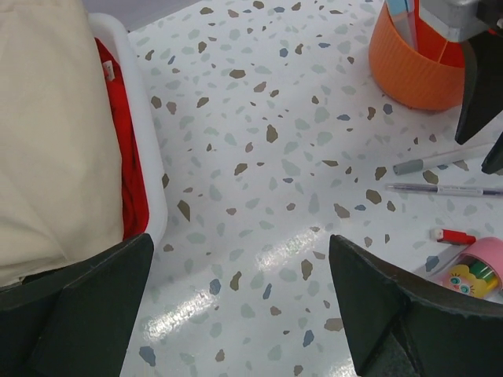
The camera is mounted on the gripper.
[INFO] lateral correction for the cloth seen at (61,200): Left
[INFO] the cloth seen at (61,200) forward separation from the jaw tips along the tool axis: 2 inches
